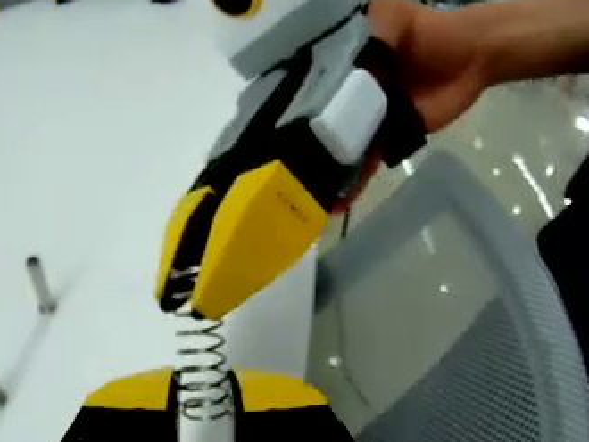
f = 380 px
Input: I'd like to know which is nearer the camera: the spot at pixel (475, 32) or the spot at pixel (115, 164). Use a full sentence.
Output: In this photo, of the spot at pixel (475, 32) and the spot at pixel (115, 164), the one closer to the camera is the spot at pixel (475, 32).
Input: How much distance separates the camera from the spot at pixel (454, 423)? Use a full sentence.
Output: As far as I can tell, the spot at pixel (454, 423) is 203 mm from the camera.
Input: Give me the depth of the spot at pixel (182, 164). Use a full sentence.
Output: The depth of the spot at pixel (182, 164) is 439 mm.
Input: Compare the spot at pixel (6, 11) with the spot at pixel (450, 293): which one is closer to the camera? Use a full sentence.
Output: Measured from the camera, the closer of the spot at pixel (6, 11) and the spot at pixel (450, 293) is the spot at pixel (450, 293).
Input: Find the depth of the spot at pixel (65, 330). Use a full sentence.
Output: In this image, the depth of the spot at pixel (65, 330) is roughly 241 mm.
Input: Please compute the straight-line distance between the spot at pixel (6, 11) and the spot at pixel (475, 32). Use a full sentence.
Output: Taking depth into account, the spot at pixel (6, 11) and the spot at pixel (475, 32) are 1511 mm apart.
